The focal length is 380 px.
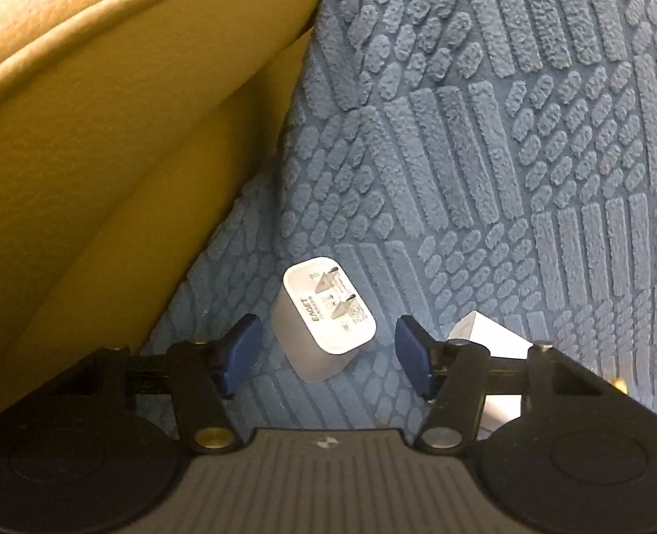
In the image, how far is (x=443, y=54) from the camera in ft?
0.383

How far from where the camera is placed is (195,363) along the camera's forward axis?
0.094m

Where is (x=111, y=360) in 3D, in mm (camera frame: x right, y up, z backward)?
(-55, -25, -86)

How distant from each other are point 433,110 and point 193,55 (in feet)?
0.300

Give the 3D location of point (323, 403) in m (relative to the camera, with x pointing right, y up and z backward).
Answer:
(-0.002, -0.064, -0.176)

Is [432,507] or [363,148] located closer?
[432,507]

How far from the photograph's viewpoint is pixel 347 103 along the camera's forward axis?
0.136 metres

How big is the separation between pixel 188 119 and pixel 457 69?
9.3 cm

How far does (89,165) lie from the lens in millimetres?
64

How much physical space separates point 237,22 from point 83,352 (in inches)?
4.42

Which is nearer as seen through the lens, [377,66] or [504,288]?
[377,66]

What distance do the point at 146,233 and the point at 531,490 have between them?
133 mm

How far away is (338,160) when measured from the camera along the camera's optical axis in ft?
0.497

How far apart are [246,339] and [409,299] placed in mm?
99

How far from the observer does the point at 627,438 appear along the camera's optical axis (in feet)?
0.168

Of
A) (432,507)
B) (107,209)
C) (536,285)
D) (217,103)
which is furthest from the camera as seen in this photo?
(536,285)

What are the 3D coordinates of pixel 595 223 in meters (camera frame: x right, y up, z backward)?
(0.119, 0.017, -0.143)

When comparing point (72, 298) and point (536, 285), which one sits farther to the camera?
point (536, 285)

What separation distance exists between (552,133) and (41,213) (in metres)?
0.162

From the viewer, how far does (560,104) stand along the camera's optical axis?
117mm

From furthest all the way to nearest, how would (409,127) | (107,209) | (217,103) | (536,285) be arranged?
1. (536,285)
2. (409,127)
3. (217,103)
4. (107,209)

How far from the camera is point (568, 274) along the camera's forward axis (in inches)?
6.49

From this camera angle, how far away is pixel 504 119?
128mm
